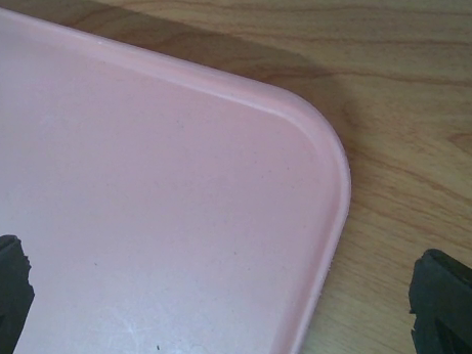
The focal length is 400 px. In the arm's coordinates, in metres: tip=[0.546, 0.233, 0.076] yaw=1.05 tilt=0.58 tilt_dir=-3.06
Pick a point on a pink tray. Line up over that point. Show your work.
Pink tray: at (171, 191)
Where the gripper would land: (278, 218)
Error right in the image ≈ -0.044 m
Error up in the image ≈ 0.007 m
Image right, in the arm's axes = (cos(yaw), sin(yaw)) = (cos(1.05), sin(1.05)) = (0.498, 0.867)
Image up, in the arm's axes = (-sin(yaw), cos(yaw)) = (-0.867, 0.498)
Move = error right * image right + error up * image up = -0.044 * (0.498, 0.867) + 0.007 * (-0.867, 0.498) = (-0.028, -0.035) m
Goal = tip + move = (0.546, 0.233) + (-0.028, -0.035) = (0.518, 0.198) m
Length of the move = sqrt((-0.028)^2 + (-0.035)^2) = 0.045 m
Lined up to begin with (within 0.02 m)? 0.045 >= 0.02, so no
